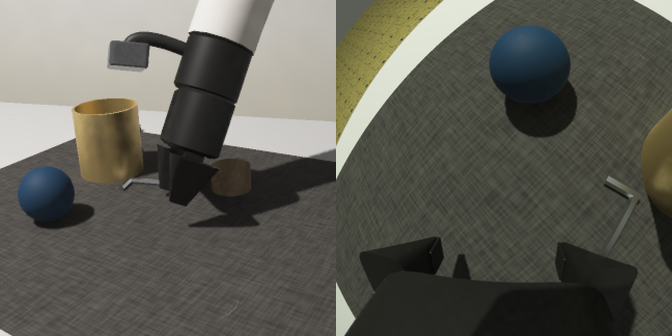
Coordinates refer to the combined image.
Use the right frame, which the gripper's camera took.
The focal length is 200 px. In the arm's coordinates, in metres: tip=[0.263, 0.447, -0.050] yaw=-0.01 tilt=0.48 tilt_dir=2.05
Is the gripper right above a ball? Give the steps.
Ball: at (529, 63)
Where the gripper would land: (505, 247)
Offset right in the image ~ 0.025 m
Offset up in the image ~ 0.108 m
Image right, in the arm's axes = (cos(yaw), sin(yaw)) = (cos(-0.01), sin(-0.01)) = (1.000, -0.010)
Image up, in the arm's axes = (-sin(yaw), cos(yaw)) = (0.010, 1.000)
Move = offset right * image right + offset up * image up = 0.025 * (1.000, -0.010) + 0.108 * (0.010, 1.000) = (0.026, 0.108) m
Target = tip + move = (0.263, 0.447) + (0.026, 0.108) = (0.289, 0.555) m
Distance to move = sqrt(0.026**2 + 0.108**2) = 0.111 m
Lined up (within 0.02 m)? 0.111 >= 0.02, so no
